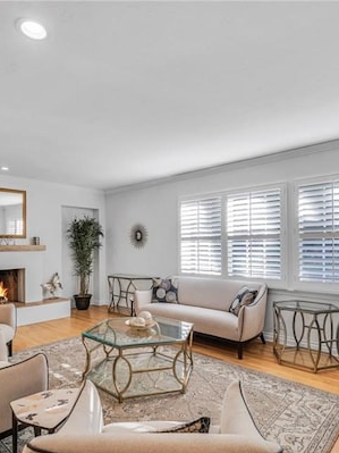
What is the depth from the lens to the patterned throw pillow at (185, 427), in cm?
106.8
